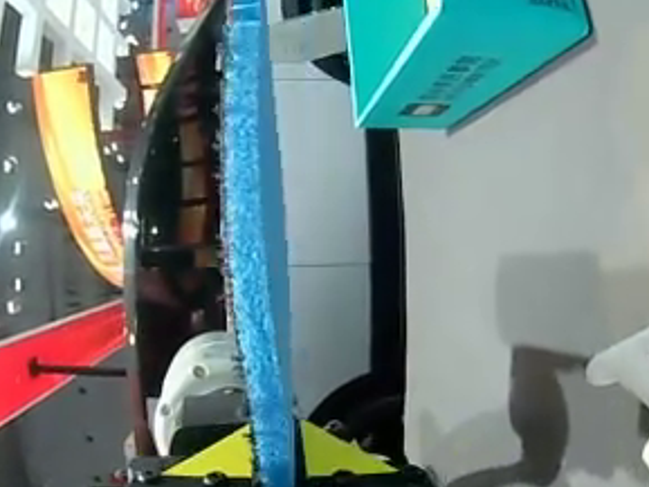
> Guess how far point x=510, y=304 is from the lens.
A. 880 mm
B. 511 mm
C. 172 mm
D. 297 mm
B
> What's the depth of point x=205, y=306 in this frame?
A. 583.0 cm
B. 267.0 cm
B
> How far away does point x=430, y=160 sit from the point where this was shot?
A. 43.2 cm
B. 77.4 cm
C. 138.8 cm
B
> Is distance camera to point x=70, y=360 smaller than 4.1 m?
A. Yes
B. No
B
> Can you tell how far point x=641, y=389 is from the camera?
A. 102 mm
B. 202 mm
A
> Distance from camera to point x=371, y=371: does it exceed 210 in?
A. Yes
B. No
B
